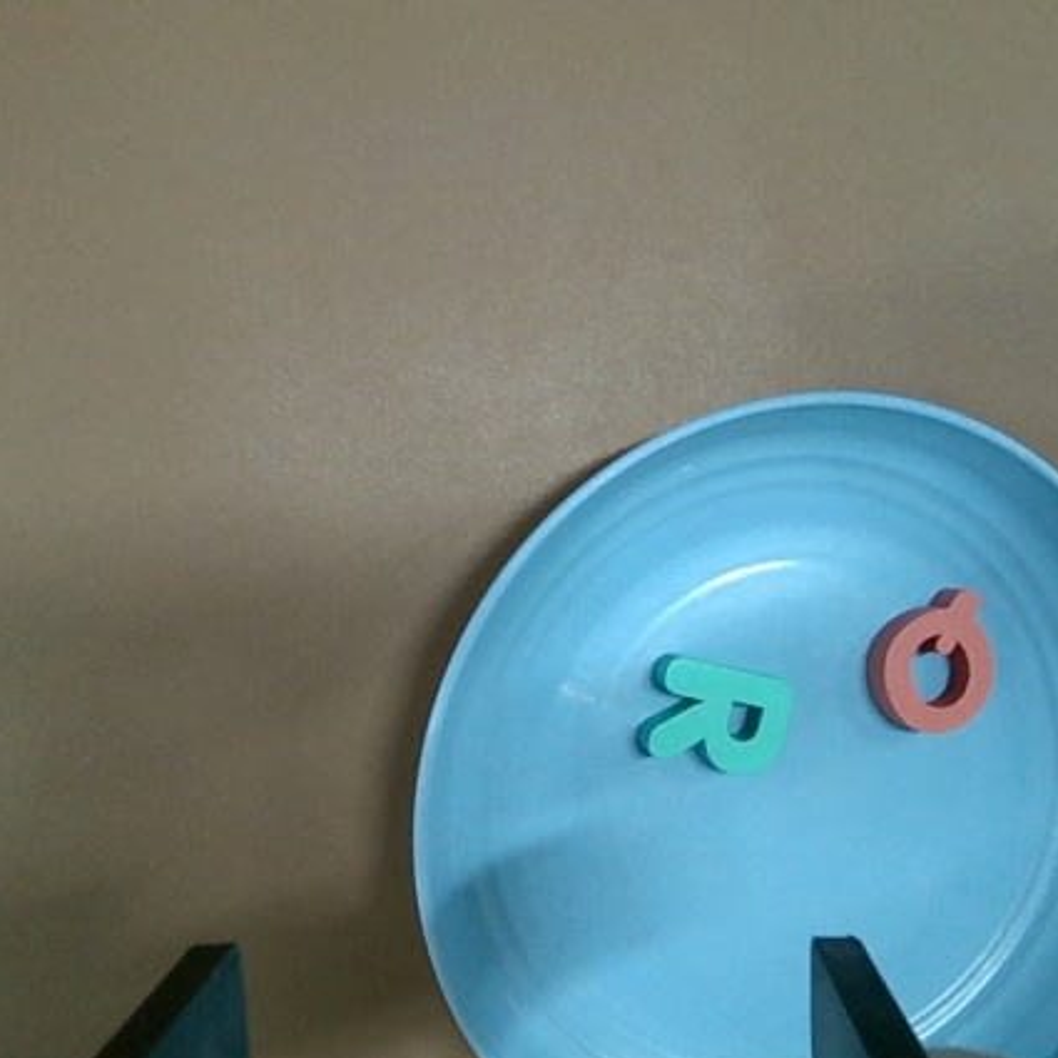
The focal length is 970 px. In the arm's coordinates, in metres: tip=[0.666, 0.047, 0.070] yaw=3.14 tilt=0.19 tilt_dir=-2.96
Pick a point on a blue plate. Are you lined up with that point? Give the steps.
Blue plate: pixel (623, 902)
Spot straight below the gripper: (493, 837)
Error right in the image ≈ 0.033 m
Error up in the image ≈ -0.022 m
Image right, in the arm's axes = (cos(yaw), sin(yaw)) = (cos(3.14), sin(3.14)) = (-1.000, 0.002)
Image up, in the arm's axes = (-sin(yaw), cos(yaw)) = (-0.002, -1.000)
Move = error right × image right + error up × image up = 0.033 × (-1.000, 0.002) + (-0.022) × (-0.002, -1.000) = (-0.033, 0.022) m
Target = tip + move = (0.666, 0.047) + (-0.033, 0.022) = (0.633, 0.069) m
Distance to move = √((-0.033)² + 0.022²) = 0.040 m
Lined up (within 0.02 m)? 0.040 ≥ 0.02, so no
